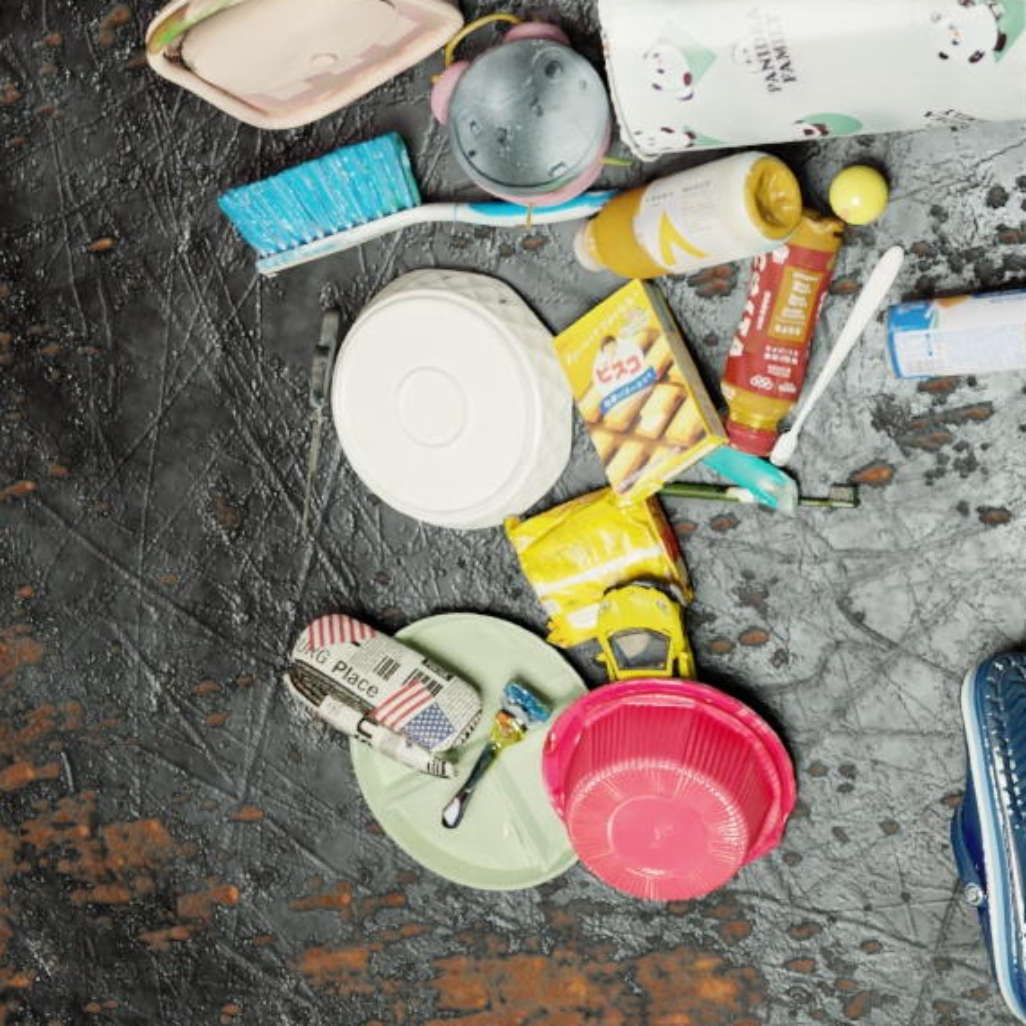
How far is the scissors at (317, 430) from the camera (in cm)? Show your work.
Edge pixels: (335, 305), (300, 529)
Actual size across the line of sight ~ 17.7 cm
Size in pixels = sqrt((335 - 300)**2 + (529 - 305)**2) = 227 px
Focal length ~ 1650 px
Depth = focal length * actual size / size in pixels = 1650 * 17.7 / 227 = 128.7 cm
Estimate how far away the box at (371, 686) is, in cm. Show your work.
Edge pixels: (294, 642), (467, 736)
Actual size across the line of sight ~ 15.5 cm
Size in pixels = sqrt((467 - 294)**2 + (736 - 642)**2) = 197 px
Depth = focal length * actual size / size in pixels = 1650 * 15.5 / 197 = 129.8 cm
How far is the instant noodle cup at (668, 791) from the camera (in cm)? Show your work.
Edge pixels: (545, 786), (795, 786)
Actual size across the line of sight ~ 18.4 cm
Size in pixels = 795 - 545 = 250 px
Depth = focal length * actual size / size in pixels = 1650 * 18.4 / 250 = 121.4 cm
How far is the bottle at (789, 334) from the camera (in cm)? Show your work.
Edge pixels: (808, 210), (744, 451)
Actual size across the line of sight ~ 17.5 cm
Size in pixels = sqrt((808 - 744)**2 + (451 - 210)**2) = 249 px
Depth = focal length * actual size / size in pixels = 1650 * 17.5 / 249 = 116.0 cm
